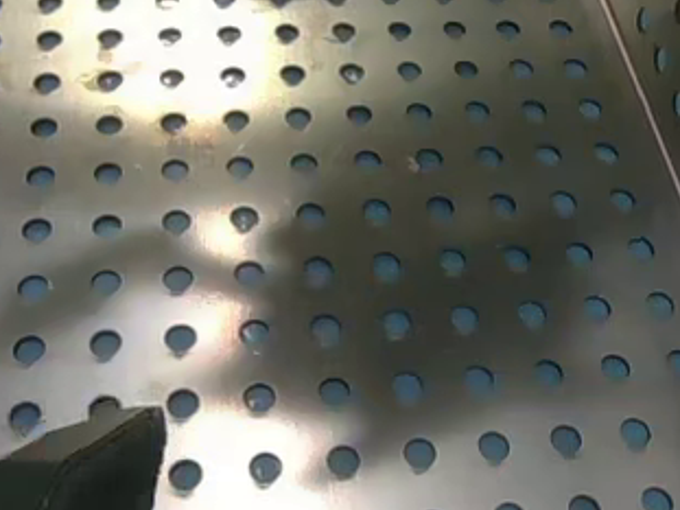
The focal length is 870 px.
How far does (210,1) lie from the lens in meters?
0.240

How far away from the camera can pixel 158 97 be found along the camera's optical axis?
8.54 inches

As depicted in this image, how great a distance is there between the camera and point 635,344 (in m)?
0.184

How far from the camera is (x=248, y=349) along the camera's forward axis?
0.579 ft

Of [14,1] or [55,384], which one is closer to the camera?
[55,384]

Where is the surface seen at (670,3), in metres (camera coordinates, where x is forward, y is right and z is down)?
(0.223, 0.084, -0.064)

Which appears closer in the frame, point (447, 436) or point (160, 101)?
point (447, 436)

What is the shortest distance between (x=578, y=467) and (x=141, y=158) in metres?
0.120

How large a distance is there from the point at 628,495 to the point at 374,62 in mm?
127

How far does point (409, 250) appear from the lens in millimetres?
194

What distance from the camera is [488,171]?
0.211 m

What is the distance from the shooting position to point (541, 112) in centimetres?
22.6

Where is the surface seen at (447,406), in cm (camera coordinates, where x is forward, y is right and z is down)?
(17.2, 2.2, 3.1)

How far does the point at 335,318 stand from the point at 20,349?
2.55 inches

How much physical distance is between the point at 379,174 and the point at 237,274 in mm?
44

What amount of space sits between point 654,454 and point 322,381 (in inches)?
2.72

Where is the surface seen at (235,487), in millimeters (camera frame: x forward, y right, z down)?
(159, -20, 44)

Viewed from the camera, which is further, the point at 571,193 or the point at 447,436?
the point at 571,193

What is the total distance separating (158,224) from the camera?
0.194 meters

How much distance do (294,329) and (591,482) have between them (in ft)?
0.222

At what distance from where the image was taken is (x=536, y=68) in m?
0.234
